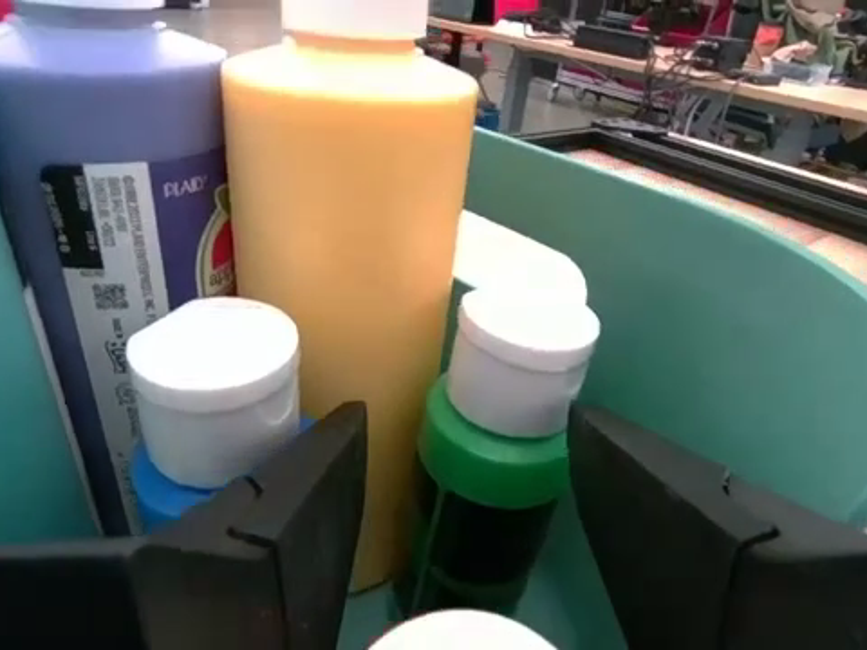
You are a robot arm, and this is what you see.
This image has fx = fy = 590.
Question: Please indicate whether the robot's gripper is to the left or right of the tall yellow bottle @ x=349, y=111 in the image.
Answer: right

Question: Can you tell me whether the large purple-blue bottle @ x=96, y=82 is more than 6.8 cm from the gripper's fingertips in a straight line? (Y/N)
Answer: Y

